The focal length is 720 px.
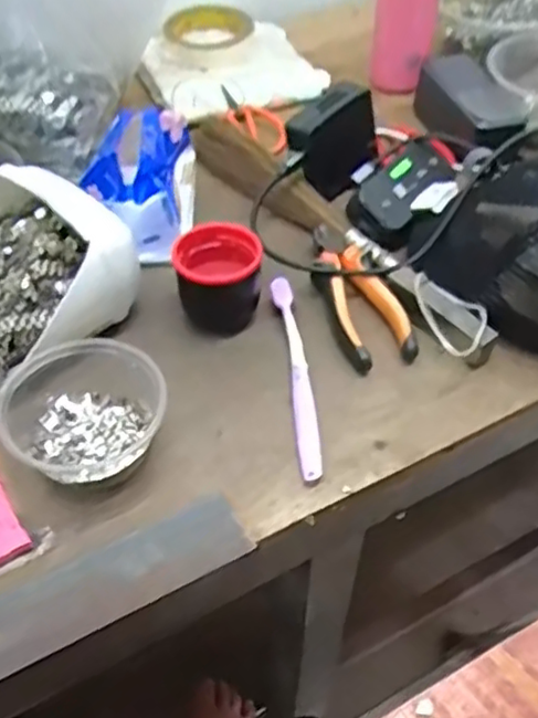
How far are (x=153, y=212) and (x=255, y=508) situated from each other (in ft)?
0.87

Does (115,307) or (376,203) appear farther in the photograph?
(376,203)

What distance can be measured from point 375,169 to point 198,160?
0.17m

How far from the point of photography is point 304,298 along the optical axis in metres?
0.60

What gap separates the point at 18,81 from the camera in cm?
65.3

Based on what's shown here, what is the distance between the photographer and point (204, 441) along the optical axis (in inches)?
19.44

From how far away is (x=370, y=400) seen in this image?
52.2 cm

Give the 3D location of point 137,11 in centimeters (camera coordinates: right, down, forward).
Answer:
(-12.9, -33.5, 74.7)

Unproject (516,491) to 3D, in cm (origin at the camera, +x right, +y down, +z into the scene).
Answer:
(43.1, 23.2, 125.6)

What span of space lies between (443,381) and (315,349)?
0.319ft

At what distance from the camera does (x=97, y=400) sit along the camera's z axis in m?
0.50

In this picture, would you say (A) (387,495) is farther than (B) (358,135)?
No

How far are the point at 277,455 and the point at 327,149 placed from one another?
0.971ft

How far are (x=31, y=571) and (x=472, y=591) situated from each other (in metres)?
0.75

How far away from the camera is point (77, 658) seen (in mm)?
407

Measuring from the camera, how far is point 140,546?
0.43 m

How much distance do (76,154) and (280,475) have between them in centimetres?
37.7

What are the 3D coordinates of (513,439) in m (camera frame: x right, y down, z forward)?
(0.183, 0.061, 0.545)

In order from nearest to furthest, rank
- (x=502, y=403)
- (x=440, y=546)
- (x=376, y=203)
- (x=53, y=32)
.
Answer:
(x=502, y=403) → (x=376, y=203) → (x=53, y=32) → (x=440, y=546)

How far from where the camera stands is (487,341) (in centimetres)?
52.8

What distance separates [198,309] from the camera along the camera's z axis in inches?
21.68

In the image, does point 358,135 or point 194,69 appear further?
point 194,69

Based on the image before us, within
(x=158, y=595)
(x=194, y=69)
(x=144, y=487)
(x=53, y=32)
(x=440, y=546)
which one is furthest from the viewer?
(x=440, y=546)
